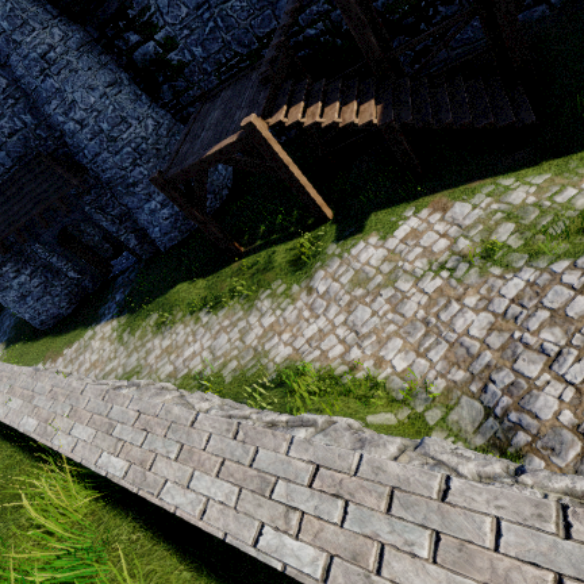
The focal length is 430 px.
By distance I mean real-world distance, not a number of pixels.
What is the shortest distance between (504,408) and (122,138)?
40.1 ft

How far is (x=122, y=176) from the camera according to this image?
13.7 m

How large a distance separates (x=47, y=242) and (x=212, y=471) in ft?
57.0

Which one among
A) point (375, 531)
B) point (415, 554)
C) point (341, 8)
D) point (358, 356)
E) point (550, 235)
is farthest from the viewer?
point (341, 8)

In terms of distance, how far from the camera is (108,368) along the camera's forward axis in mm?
13738

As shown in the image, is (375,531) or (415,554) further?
(375,531)

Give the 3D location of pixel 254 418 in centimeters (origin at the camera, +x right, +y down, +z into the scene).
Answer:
(-34, 114, 414)

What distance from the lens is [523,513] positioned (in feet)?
4.80

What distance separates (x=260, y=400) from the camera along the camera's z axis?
790 centimetres

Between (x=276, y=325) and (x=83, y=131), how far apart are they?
856 cm

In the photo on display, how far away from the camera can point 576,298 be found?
5.69 meters

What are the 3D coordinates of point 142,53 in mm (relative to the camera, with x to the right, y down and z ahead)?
(-4784, -7657, 13160)

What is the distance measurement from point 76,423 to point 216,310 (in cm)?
838

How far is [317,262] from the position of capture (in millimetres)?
9977

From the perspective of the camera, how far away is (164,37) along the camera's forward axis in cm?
1264

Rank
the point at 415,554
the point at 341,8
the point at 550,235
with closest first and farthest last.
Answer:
1. the point at 415,554
2. the point at 550,235
3. the point at 341,8

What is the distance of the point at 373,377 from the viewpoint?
7294 mm

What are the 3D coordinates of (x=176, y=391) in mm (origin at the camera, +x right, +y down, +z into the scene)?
(-1361, 1143, 5253)

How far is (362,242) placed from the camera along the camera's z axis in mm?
9309

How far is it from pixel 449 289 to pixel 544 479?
504cm

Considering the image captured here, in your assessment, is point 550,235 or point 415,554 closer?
point 415,554

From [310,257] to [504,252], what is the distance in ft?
14.6

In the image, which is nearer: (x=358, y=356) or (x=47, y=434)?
(x=47, y=434)
